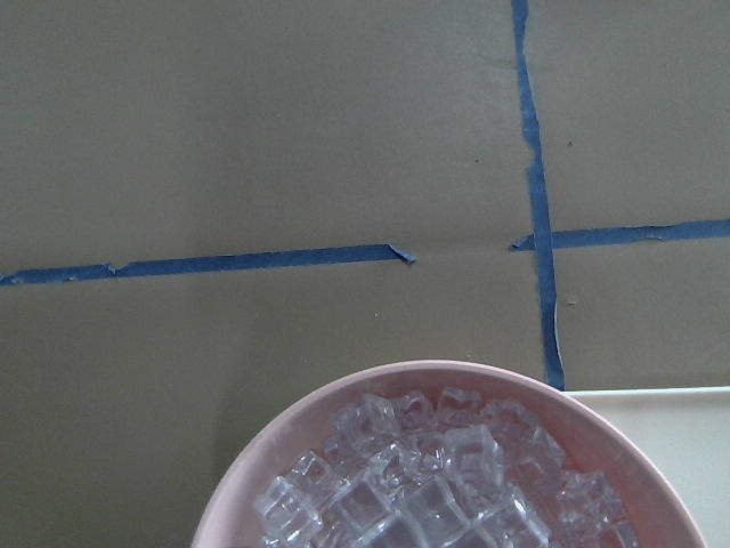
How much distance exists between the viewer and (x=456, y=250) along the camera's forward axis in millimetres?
318

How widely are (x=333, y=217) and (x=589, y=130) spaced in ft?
0.536

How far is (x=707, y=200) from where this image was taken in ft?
0.993

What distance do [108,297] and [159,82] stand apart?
0.490 feet

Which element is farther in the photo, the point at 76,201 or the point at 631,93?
the point at 76,201

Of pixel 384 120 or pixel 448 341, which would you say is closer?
pixel 448 341

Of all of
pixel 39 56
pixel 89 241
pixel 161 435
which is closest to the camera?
pixel 161 435

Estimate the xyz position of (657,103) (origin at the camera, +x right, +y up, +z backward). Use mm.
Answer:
(174, 101, -314)

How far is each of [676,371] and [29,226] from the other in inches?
16.37

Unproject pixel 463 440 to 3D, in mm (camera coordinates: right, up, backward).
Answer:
(44, -77, -241)

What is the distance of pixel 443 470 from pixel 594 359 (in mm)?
118

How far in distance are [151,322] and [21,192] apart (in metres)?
0.136

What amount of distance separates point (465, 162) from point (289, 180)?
0.112 m

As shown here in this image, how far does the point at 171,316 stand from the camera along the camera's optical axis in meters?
0.335

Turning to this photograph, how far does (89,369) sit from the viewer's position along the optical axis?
338mm

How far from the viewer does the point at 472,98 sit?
33.0 centimetres

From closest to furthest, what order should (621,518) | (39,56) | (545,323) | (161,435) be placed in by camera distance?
1. (621,518)
2. (545,323)
3. (161,435)
4. (39,56)

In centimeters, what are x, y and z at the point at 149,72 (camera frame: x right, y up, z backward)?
(-14.9, 13.8, -36.3)

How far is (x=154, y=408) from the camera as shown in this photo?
0.328m

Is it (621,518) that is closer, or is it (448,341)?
(621,518)

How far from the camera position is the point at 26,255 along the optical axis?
1.165 feet

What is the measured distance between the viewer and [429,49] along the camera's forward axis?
1.110 ft

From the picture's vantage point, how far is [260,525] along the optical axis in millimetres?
245
